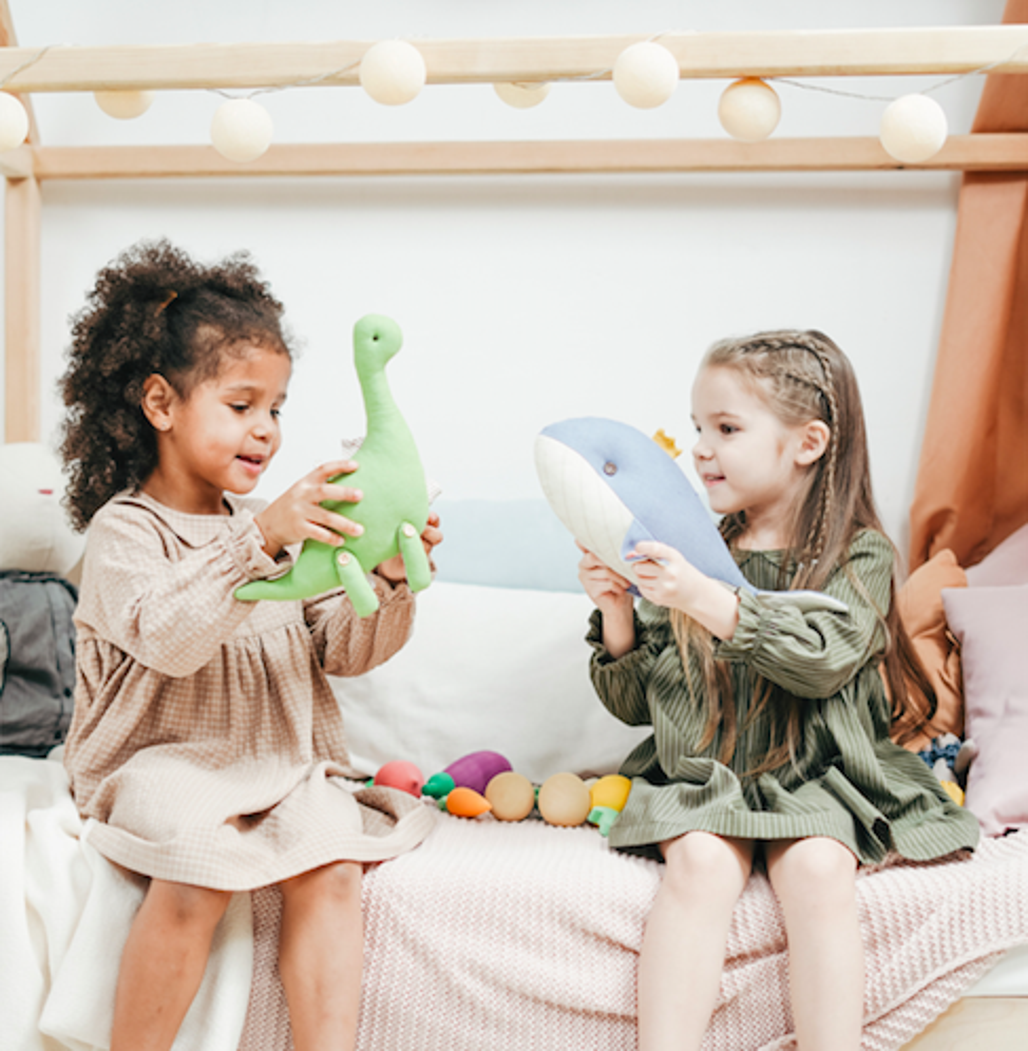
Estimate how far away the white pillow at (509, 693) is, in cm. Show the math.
Edge pixels: (343, 718), (649, 732)
Actual size ≈ 37.1 cm
Size in the image = √((649 - 343)² + (732 - 718)²) = 306 px
Focal length ≈ 1080 px
Depth = focal length · actual size / size in the image = 1080 · 37.1 / 306 = 130.9 cm
